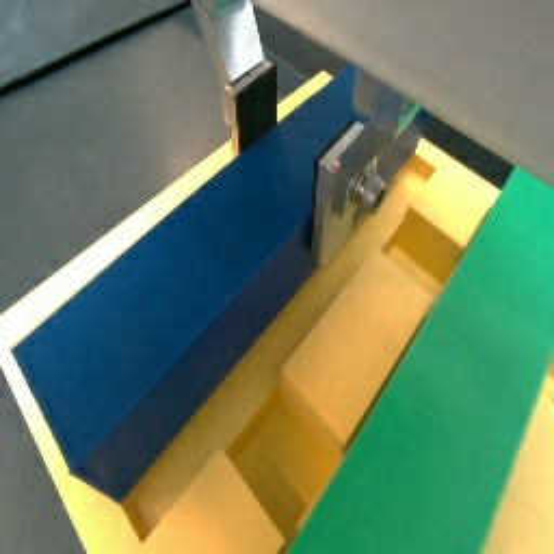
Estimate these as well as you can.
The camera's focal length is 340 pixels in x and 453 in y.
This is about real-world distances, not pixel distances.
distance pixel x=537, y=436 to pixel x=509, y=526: 1.2 inches
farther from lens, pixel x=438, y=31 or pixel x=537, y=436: pixel x=537, y=436
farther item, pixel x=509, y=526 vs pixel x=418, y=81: pixel x=509, y=526
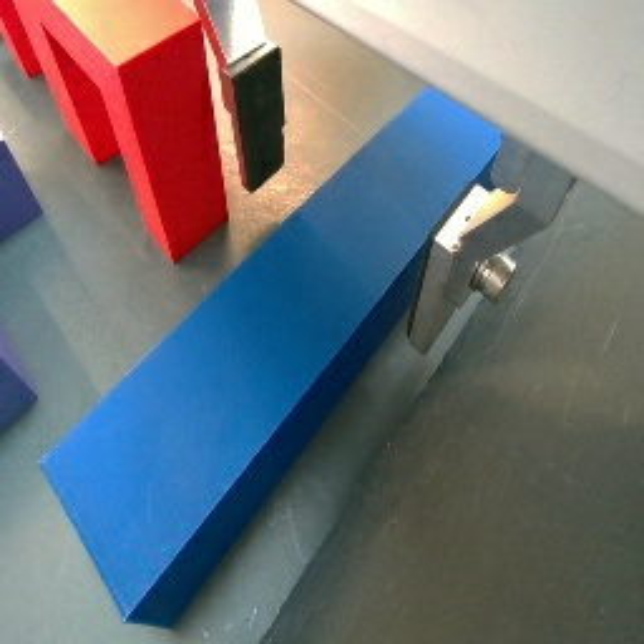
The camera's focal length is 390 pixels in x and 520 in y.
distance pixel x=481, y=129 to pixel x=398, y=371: 3.1 inches
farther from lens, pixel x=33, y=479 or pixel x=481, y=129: pixel x=481, y=129
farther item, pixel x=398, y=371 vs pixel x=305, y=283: pixel x=398, y=371
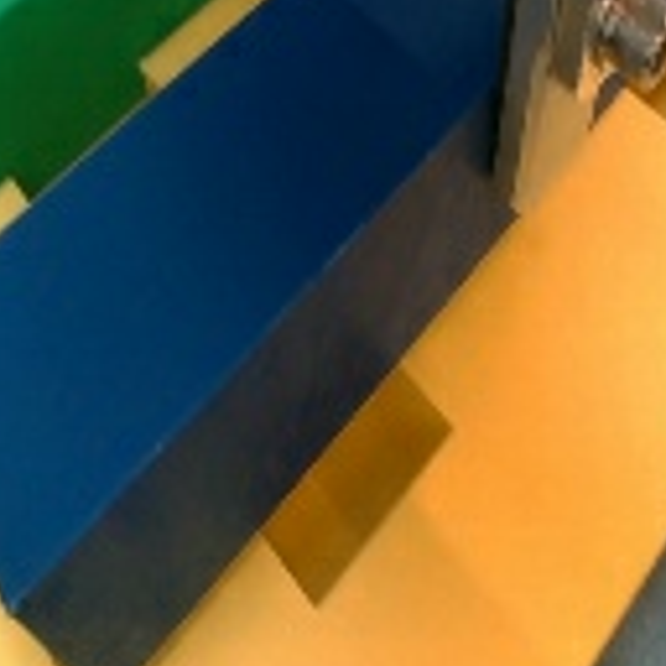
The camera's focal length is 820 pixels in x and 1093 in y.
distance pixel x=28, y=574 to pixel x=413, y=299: 2.6 inches
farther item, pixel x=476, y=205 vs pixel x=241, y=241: pixel x=476, y=205
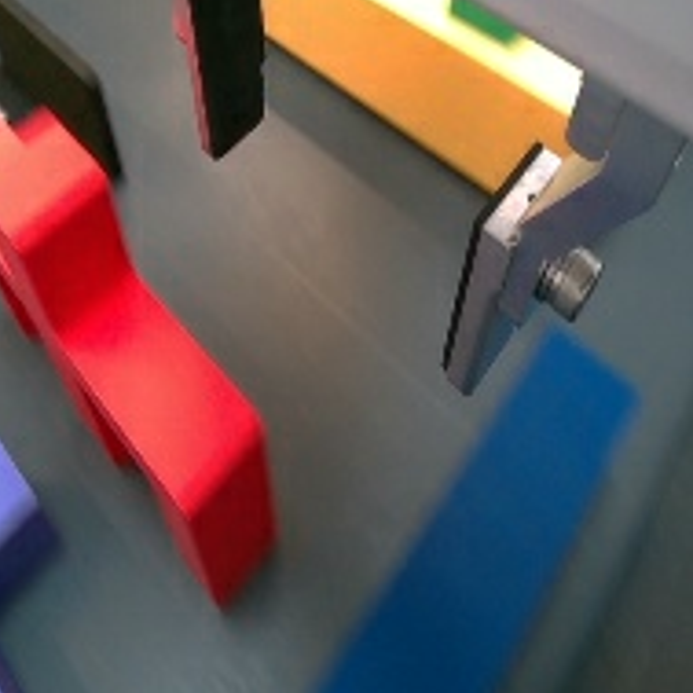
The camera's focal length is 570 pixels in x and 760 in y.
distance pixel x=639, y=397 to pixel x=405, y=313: 4.1 inches
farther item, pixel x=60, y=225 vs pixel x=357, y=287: pixel x=357, y=287
